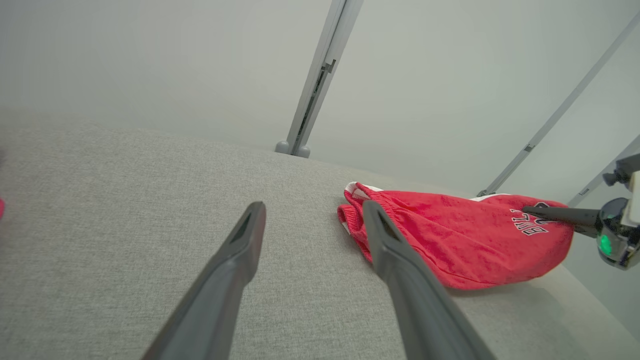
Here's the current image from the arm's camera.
Query: From the camera, how far is point (528, 38)?
[a] 0.745 m [b] 0.524 m
Result: a
Query: Which one is more distant from the lens: point (335, 229) or point (75, 322)?
[a] point (75, 322) [b] point (335, 229)
Result: b
Query: Quick one: point (91, 50) or point (64, 272), which is farther out from the camera?
[a] point (91, 50) [b] point (64, 272)
Result: a
Query: What distance is there between point (528, 38) and point (213, 101)?
[a] 0.984 m [b] 0.243 m [c] 1.979 m [d] 0.490 m
Result: a
Query: In this picture, how far from the camera is point (140, 45)?
[a] 2.390 m [b] 0.866 m [c] 1.439 m [d] 0.522 m
Result: d
